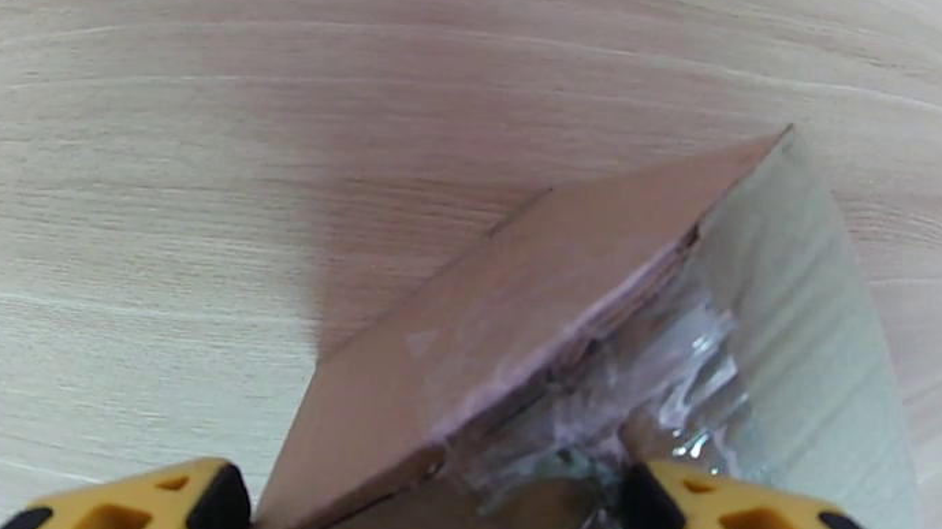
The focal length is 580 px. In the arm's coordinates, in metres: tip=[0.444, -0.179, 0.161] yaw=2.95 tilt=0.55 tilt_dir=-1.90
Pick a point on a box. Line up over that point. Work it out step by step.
Box: pixel (434, 487)
Spot straight below the gripper: (442, 489)
Offset right in the image ≈ -0.002 m
Offset up in the image ≈ 0.007 m
Image right, in the arm's axes = (cos(yaw), sin(yaw)) = (cos(2.95), sin(2.95)) = (-0.982, 0.190)
Image up, in the arm's axes = (-sin(yaw), cos(yaw)) = (-0.190, -0.982)
Move = offset right × image right + offset up × image up = -0.002 × (-0.982, 0.190) + 0.007 × (-0.190, -0.982) = (0.001, -0.007) m
Goal = tip + move = (0.444, -0.179) + (0.001, -0.007) = (0.445, -0.186) m
Length of the move = √(0.001² + (-0.007)²) = 0.007 m
Already lined up (within 0.02 m)? 0.007 < 0.02, so yes
